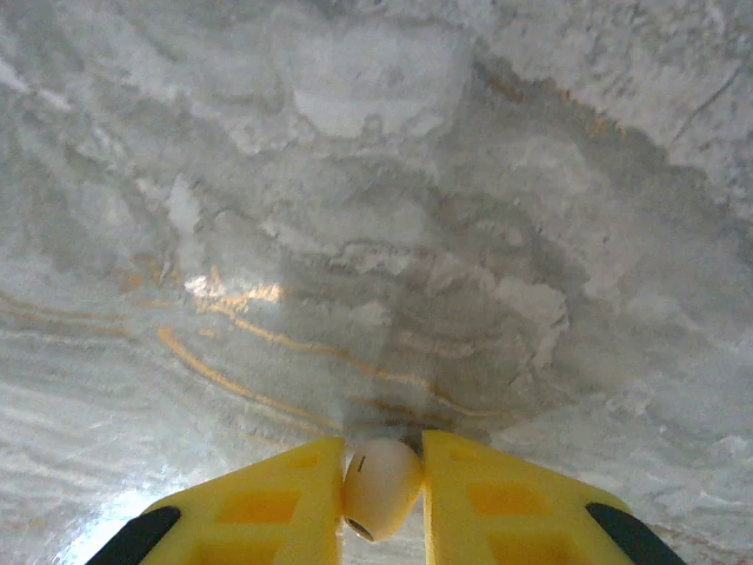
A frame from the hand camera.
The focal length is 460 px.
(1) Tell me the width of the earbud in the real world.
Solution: 1.3 cm
